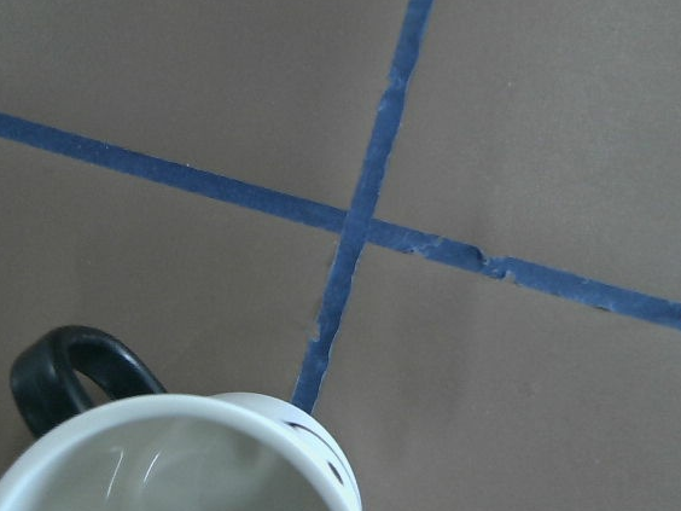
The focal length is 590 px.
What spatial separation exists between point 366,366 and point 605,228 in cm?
10.8

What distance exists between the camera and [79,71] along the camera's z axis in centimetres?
25.3

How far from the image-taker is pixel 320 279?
0.23m

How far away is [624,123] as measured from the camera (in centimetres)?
23.4

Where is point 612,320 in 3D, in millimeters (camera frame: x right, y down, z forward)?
(104, 25, 220)

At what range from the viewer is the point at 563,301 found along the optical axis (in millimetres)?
223

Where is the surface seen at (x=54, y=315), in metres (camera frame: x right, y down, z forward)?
(-0.112, 0.024, 0.238)

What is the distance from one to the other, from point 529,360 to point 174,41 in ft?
0.64

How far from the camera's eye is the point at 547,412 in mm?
216

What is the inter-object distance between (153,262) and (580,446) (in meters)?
0.18

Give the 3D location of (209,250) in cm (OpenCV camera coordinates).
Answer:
(-5.1, -0.2, 23.6)

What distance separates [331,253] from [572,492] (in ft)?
0.42

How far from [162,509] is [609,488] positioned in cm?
16.2

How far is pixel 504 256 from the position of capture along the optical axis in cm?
22.8

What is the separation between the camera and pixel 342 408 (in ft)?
0.74

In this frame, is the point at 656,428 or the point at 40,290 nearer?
the point at 656,428

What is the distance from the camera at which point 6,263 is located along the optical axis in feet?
0.79

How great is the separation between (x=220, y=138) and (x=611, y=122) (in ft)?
0.52

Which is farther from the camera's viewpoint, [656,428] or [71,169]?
[71,169]

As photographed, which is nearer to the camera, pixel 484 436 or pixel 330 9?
pixel 484 436

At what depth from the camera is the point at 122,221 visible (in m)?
0.24
